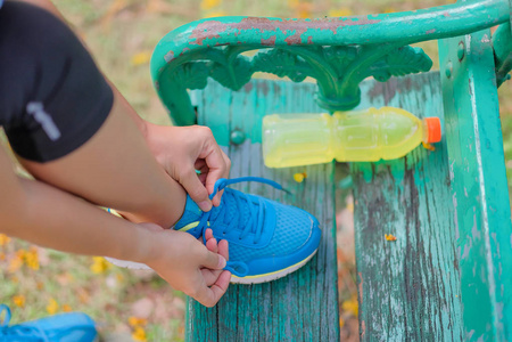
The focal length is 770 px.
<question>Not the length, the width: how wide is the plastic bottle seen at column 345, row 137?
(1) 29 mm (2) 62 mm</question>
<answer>(2) 62 mm</answer>
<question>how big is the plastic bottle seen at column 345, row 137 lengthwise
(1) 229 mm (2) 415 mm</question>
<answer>(1) 229 mm</answer>
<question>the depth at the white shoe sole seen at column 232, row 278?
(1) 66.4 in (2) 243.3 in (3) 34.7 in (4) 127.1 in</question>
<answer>(3) 34.7 in</answer>
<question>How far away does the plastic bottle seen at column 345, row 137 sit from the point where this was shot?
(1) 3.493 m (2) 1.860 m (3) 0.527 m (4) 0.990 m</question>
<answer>(4) 0.990 m</answer>
